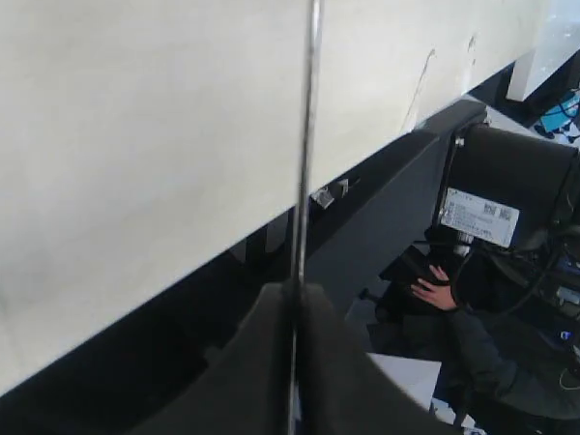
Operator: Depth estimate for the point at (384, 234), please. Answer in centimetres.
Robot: 41.4 cm
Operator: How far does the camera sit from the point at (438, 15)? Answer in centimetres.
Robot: 34.9 cm
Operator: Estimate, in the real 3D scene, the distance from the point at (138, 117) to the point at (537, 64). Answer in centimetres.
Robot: 76.1 cm
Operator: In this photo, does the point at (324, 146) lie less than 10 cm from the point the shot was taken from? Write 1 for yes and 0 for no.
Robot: 0
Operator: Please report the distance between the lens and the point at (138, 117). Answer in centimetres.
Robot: 15.9 cm
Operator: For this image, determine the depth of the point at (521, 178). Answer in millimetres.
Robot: 378 mm
